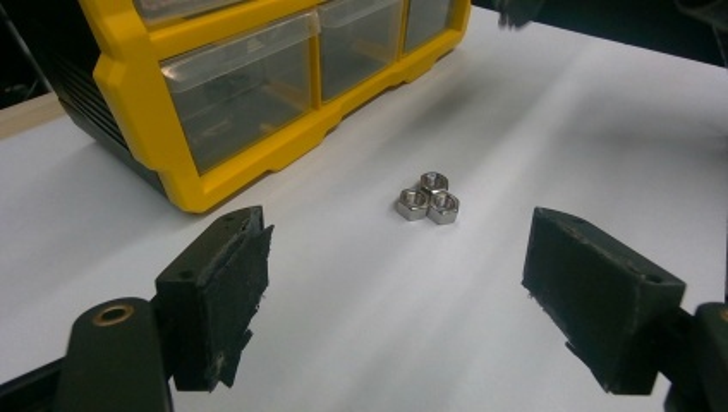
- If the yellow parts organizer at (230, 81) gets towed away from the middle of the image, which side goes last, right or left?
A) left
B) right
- B
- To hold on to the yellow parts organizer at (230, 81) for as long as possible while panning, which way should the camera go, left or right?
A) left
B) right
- A
